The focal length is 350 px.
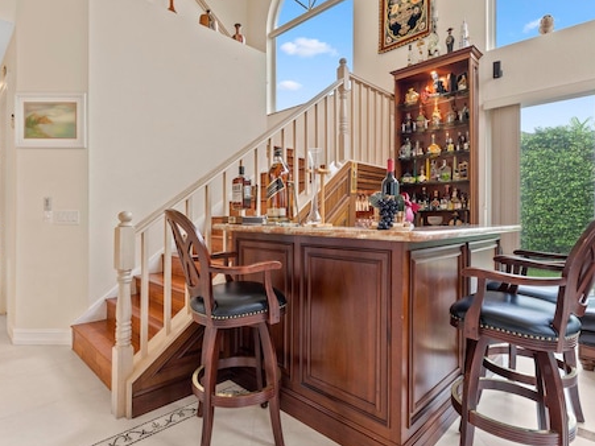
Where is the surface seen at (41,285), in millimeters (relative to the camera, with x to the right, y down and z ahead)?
(-2273, 553, 3011)

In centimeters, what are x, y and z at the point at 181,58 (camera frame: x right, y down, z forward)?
(-126, -177, 372)

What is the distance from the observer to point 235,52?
4303mm

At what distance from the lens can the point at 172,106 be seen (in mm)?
3638

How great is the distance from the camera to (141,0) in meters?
3.37

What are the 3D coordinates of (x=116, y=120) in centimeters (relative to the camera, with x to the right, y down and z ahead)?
(-170, -96, 321)

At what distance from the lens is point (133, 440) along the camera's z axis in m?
1.80

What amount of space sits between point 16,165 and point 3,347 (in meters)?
1.59

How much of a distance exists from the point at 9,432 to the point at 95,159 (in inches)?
83.9

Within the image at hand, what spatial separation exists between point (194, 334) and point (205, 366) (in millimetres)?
552

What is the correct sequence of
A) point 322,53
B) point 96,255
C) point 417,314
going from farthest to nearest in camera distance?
point 322,53, point 96,255, point 417,314

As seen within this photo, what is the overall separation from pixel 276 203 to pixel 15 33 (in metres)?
3.01

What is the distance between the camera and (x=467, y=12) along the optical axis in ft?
12.9

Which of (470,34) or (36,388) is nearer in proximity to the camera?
(36,388)

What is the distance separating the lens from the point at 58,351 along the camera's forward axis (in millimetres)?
2884

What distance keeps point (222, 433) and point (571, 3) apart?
182 inches

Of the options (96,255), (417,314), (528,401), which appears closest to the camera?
(417,314)

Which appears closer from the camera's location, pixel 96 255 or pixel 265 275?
pixel 265 275

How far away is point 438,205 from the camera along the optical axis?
154 inches

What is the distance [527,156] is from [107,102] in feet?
13.5

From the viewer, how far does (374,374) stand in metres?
1.67

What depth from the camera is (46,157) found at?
3.01 meters

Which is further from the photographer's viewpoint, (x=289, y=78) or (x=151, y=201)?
(x=289, y=78)
